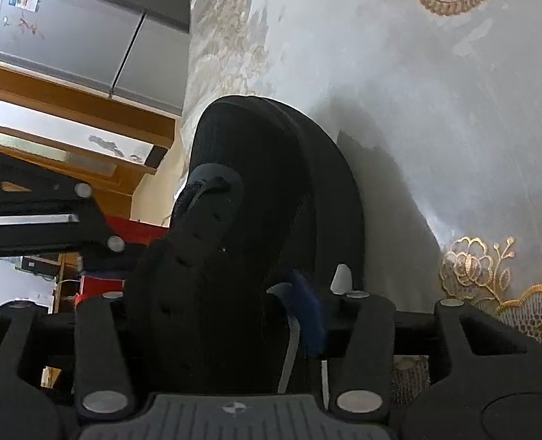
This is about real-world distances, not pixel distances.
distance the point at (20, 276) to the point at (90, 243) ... 4.00 meters
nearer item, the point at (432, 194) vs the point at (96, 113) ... The point at (432, 194)
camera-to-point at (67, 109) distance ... 2.90 meters
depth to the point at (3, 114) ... 2.83 meters
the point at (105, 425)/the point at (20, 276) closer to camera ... The point at (105, 425)
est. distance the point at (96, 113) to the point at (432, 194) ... 3.24 meters
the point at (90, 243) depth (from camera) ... 0.18 meters
